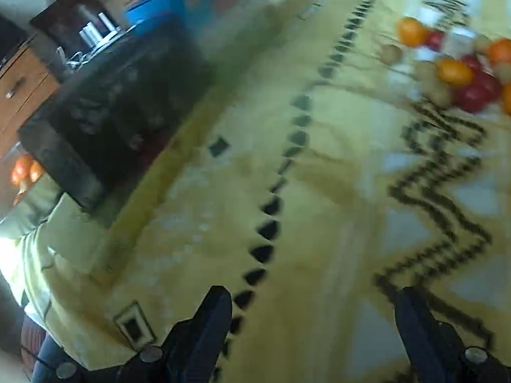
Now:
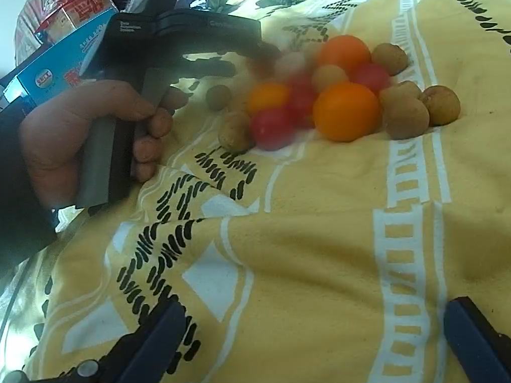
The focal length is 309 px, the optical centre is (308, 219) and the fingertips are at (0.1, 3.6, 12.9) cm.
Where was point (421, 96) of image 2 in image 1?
out of view
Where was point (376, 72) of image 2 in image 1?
out of view
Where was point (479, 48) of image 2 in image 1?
out of view
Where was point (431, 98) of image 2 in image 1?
out of view
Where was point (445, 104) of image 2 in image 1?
out of view
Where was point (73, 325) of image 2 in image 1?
[382, 230]
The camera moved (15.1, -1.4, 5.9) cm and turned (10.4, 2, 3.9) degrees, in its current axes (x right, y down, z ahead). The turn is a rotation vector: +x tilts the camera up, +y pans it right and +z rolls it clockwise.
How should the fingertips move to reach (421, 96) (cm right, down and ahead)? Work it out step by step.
Match in image 1: out of view, so can't triangulate
Estimated depth ~ 14.5 cm
Right of the camera ~ 5.9 cm
Down from the camera ~ -6.5 cm
Offset = (right, down, depth) - fingertips = (5.9, -6.5, 14.5) - (0.1, 3.6, 12.9) = (5.8, -10.1, 1.6) cm
Between the fingers? no
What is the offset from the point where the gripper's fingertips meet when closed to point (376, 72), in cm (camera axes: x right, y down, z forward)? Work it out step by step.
Match in image 1: out of view, so can't triangulate
Estimated depth ~ 17.5 cm
Right of the camera ~ 4.3 cm
Down from the camera ~ -9.2 cm
Offset = (right, down, depth) - fingertips = (4.3, -9.2, 17.5) - (0.1, 3.6, 12.9) = (4.2, -12.8, 4.6) cm
Between the fingers? no
